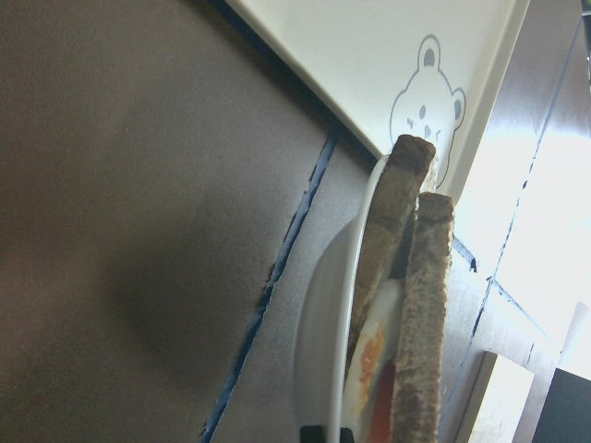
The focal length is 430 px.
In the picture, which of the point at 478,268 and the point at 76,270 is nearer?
the point at 76,270

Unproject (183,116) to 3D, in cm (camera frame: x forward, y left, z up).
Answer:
(18.3, 4.8, 4.6)

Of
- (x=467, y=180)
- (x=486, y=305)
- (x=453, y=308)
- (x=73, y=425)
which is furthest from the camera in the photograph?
(x=486, y=305)

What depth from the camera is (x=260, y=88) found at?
8.26 inches

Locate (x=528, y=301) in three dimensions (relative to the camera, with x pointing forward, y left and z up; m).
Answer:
(0.723, -0.392, -0.130)

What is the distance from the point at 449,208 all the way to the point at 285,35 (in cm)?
11.7

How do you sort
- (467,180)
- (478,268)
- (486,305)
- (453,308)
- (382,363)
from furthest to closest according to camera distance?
(486,305)
(478,268)
(453,308)
(467,180)
(382,363)

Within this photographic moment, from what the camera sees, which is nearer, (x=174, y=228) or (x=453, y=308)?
(x=174, y=228)

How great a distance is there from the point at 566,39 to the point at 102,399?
67.0 centimetres

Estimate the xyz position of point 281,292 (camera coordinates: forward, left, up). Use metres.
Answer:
(0.253, 0.009, -0.040)

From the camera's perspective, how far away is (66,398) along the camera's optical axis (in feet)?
0.561

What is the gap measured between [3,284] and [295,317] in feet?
0.533

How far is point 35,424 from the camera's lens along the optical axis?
0.164 meters

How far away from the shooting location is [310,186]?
25.2cm

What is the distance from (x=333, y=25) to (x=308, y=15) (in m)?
0.021

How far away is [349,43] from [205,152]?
115 mm

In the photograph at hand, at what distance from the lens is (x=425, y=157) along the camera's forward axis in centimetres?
17.4

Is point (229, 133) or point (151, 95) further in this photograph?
point (229, 133)

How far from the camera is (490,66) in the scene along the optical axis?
0.404 m

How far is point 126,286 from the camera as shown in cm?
18.0

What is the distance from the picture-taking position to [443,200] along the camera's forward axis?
0.168 meters

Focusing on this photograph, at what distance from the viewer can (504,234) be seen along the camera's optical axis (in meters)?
0.550

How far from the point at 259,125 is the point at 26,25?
0.105 metres
